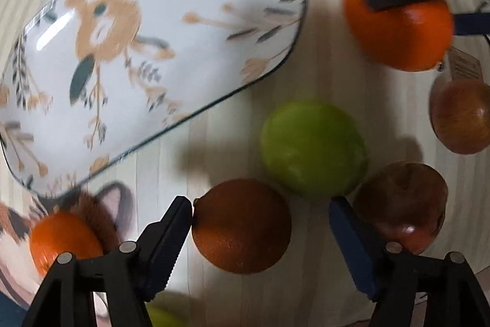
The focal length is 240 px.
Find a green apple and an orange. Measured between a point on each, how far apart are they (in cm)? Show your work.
Green apple: pixel (314, 149), depth ≈ 10.4 cm
Orange: pixel (410, 38), depth ≈ 11.3 cm
Offset across the image ≈ 9.4 cm
Depth offset = 11.3 − 10.4 = 0.9 cm
Distance = √(offset across the image² + depth offset²) = √(9.4² + 0.9²) = 9.4 cm
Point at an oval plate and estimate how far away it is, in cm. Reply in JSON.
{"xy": [191, 15], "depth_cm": 14.9}
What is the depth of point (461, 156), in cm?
17.4
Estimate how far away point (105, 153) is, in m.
0.128
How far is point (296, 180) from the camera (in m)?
0.110
